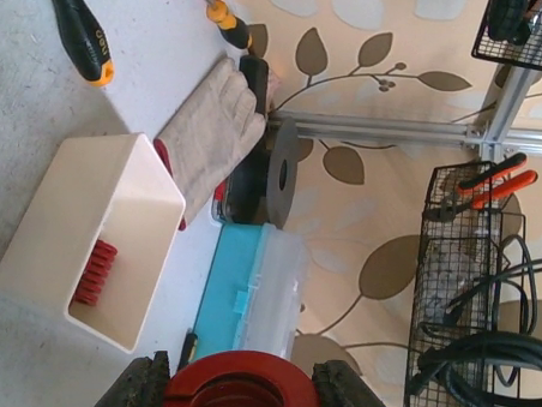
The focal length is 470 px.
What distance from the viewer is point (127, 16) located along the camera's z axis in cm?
42.9

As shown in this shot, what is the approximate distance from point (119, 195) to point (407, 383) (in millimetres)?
496

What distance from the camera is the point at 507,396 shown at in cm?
64.0

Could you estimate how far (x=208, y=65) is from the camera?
615 mm

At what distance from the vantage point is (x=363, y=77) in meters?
0.799

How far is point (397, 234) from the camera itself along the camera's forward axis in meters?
0.832

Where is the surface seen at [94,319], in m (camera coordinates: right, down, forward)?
(-0.146, 0.096, 0.373)

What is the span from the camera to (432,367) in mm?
631

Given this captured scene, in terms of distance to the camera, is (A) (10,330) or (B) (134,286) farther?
(B) (134,286)

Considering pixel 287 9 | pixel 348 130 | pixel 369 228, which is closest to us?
pixel 287 9

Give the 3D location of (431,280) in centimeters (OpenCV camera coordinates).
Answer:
(23.5, 11.3, 69.9)

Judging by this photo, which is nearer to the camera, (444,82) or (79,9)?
(79,9)

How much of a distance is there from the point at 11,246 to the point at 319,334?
1.873ft

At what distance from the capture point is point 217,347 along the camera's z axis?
0.655 metres

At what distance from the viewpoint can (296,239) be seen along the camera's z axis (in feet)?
2.381

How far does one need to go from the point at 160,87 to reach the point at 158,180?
15.3cm

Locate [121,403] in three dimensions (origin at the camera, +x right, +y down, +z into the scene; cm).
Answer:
(-2.3, 3.1, 7.0)

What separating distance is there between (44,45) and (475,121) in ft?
2.387

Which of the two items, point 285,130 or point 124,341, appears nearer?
point 124,341

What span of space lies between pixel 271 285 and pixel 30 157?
42.9 cm

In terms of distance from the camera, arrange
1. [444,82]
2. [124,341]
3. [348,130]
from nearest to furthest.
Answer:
[124,341] → [444,82] → [348,130]

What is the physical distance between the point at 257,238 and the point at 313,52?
1.037 ft

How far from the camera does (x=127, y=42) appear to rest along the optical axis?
0.434 meters
